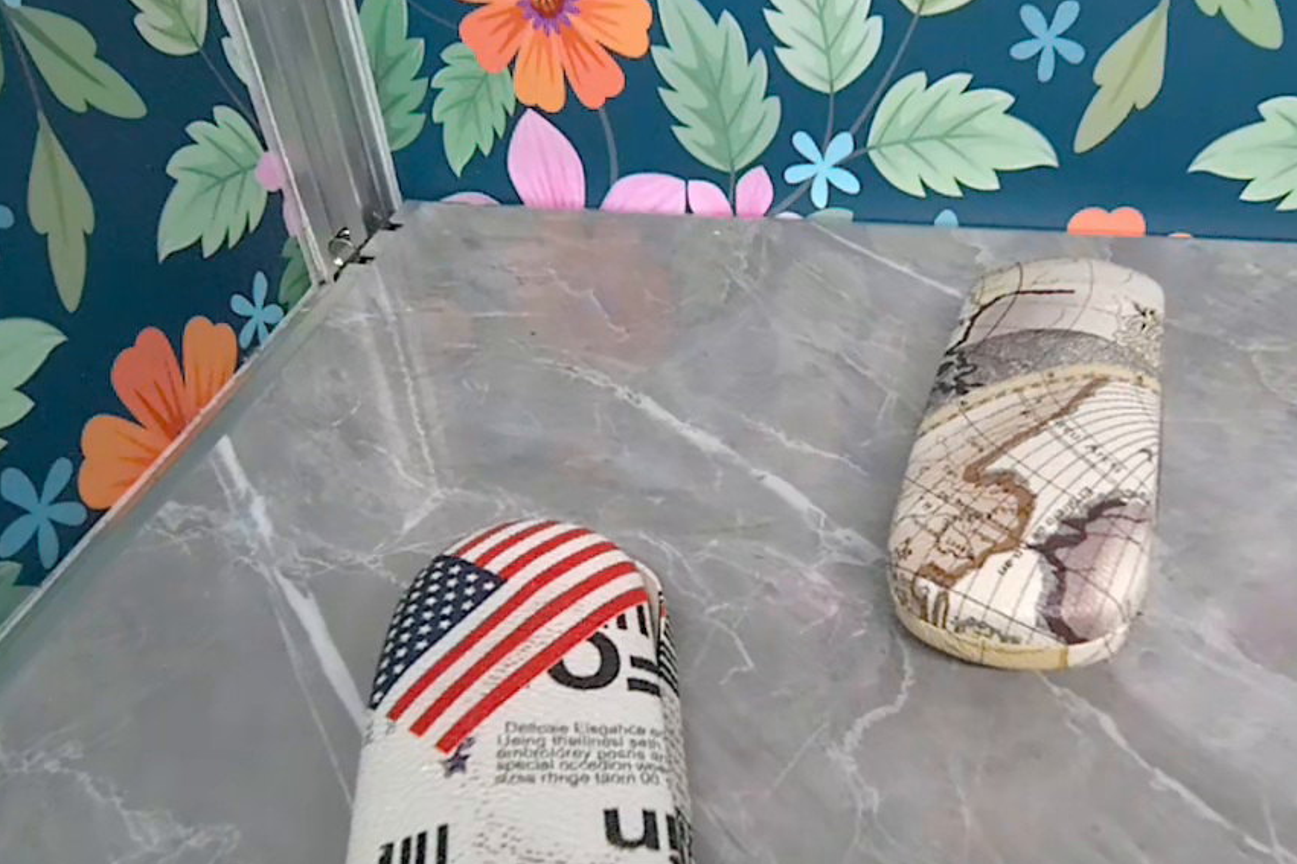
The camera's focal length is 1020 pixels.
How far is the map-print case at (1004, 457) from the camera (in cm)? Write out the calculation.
Actual size ≈ 6.0 cm
Edges: (911, 446), (1159, 477)
Size in the image = √((1159 - 911)² + (477 - 446)²) = 250 px
Distance from the camera = focal length · actual size / size in the image = 1020 · 6.0 / 250 = 24.5 cm
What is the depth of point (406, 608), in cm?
22.5
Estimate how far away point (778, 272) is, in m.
0.416
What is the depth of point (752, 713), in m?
0.246
